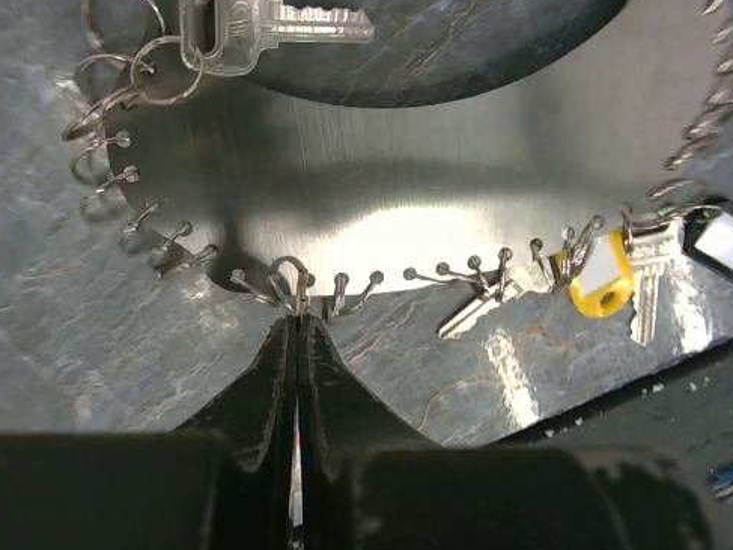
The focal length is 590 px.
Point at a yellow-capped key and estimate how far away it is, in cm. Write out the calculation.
Pixel: (602, 290)
Opposite edges: (570, 286), (633, 267)
Size in the image = sqrt((633 - 570)**2 + (286 - 267)**2) = 66 px
Real size ~ 2.2 cm
Depth = focal length * real size / size in the image = 590 * 2.2 / 66 = 19.7 cm
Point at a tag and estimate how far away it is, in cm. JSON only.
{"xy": [726, 240], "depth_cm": 19.8}
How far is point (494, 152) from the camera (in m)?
0.173
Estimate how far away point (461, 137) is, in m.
0.170
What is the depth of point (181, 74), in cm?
15.3
